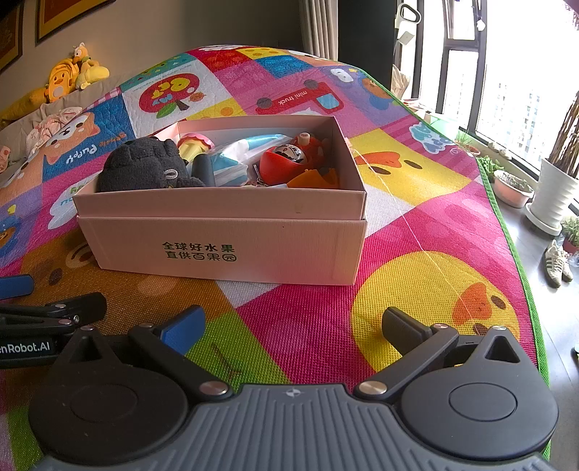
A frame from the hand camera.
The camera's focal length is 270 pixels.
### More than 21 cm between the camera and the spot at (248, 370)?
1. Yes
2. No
2.

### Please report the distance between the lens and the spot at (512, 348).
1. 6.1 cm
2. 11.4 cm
1.

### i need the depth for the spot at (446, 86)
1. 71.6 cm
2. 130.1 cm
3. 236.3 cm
3.

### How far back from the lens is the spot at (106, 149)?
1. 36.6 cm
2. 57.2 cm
1.

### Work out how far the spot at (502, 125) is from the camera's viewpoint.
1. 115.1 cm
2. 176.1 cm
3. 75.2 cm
2.

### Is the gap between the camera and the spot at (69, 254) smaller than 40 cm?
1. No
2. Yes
2.

